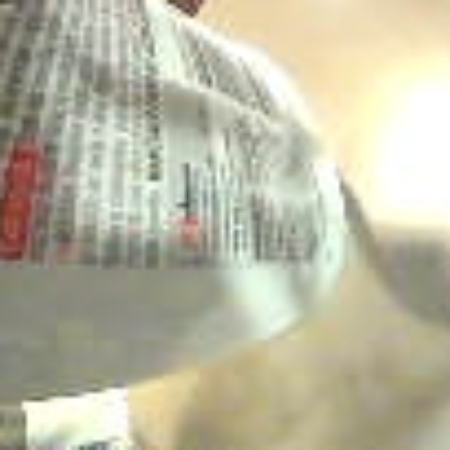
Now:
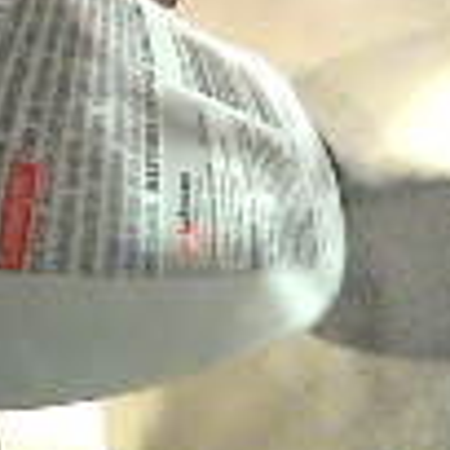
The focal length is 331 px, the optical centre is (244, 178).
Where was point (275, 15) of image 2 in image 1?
[282, 40]
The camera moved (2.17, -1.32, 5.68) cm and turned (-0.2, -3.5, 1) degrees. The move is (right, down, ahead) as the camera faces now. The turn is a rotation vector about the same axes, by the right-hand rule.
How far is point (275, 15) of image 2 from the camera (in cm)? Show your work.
Same point in image 1: (282, 40)
Lens distortion: too large to triangulate
Estimated depth ≈ 15.9 cm
